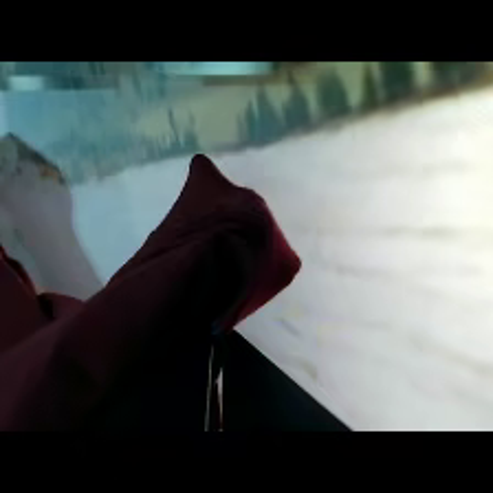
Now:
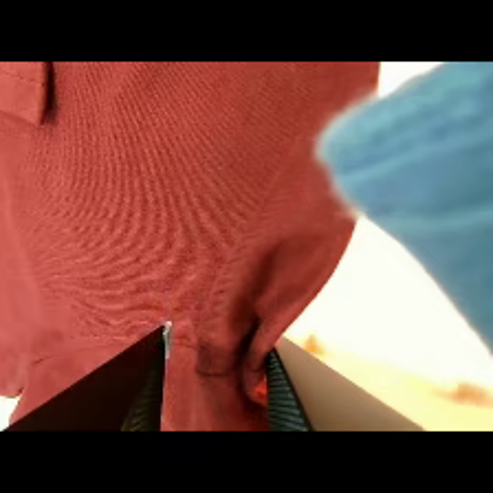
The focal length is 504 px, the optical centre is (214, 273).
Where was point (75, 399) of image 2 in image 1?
on the gripper
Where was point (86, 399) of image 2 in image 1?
on the gripper
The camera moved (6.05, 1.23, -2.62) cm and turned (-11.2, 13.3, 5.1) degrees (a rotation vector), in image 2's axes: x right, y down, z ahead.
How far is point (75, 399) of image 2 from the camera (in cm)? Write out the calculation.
Match in image 1: it moves with the camera, so can't triangulate
Estimated depth ≈ 13.3 cm
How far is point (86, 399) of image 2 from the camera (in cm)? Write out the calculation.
Match in image 1: it moves with the camera, so can't triangulate
Estimated depth ≈ 13.3 cm
